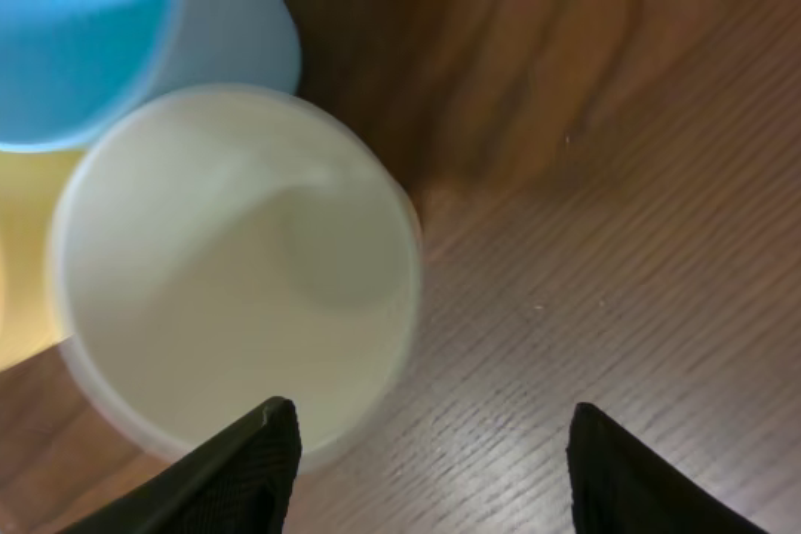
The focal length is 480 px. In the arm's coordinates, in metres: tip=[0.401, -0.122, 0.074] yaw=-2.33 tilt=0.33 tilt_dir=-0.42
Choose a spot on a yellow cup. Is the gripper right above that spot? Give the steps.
Yellow cup: pixel (11, 184)
Going straight down, the gripper lands at: (453, 334)
Offset right in the picture ≈ -0.093 m
Offset up in the picture ≈ 0.051 m
Picture right, in the arm's axes = (cos(yaw), sin(yaw)) = (cos(-2.33), sin(-2.33)) = (-0.688, -0.725)
Picture up, in the arm's axes = (-sin(yaw), cos(yaw)) = (0.725, -0.688)
Move = offset right * picture right + offset up * picture up = -0.093 * (-0.688, -0.725) + 0.051 * (0.725, -0.688) = (0.101, 0.032) m
New position = tip + move = (0.401, -0.122) + (0.101, 0.032) = (0.502, -0.090) m
Distance to move = sqrt(0.101^2 + 0.032^2) = 0.106 m
Lined up (within 0.02 m)? 0.106 >= 0.02, so no
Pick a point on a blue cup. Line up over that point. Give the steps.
Blue cup: pixel (64, 60)
Going straight down, the gripper lands at: (453, 334)
Offset right in the picture ≈ -0.081 m
Offset up in the picture ≈ 0.078 m
Picture right, in the arm's axes = (cos(yaw), sin(yaw)) = (cos(-2.33), sin(-2.33)) = (-0.688, -0.725)
Picture up, in the arm's axes = (-sin(yaw), cos(yaw)) = (0.725, -0.688)
Move = offset right * picture right + offset up * picture up = -0.081 * (-0.688, -0.725) + 0.078 * (0.725, -0.688) = (0.112, 0.005) m
New position = tip + move = (0.401, -0.122) + (0.112, 0.005) = (0.513, -0.117) m
Distance to move = sqrt(0.112^2 + 0.005^2) = 0.112 m
Already lined up (within 0.02 m)? 0.112 >= 0.02, so no
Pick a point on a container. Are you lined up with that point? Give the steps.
Container: pixel (258, 214)
Going straight down, the gripper lands at: (453, 334)
Offset right in the picture ≈ -0.067 m
Offset up in the picture ≈ 0.044 m
Picture right, in the arm's axes = (cos(yaw), sin(yaw)) = (cos(-2.33), sin(-2.33)) = (-0.688, -0.725)
Picture up, in the arm's axes = (-sin(yaw), cos(yaw)) = (0.725, -0.688)
Move = offset right * picture right + offset up * picture up = -0.067 * (-0.688, -0.725) + 0.044 * (0.725, -0.688) = (0.078, 0.018) m
New position = tip + move = (0.401, -0.122) + (0.078, 0.018) = (0.479, -0.104) m
Distance to move = sqrt(0.078^2 + 0.018^2) = 0.080 m
Lined up (within 0.02 m)? 0.080 >= 0.02, so no
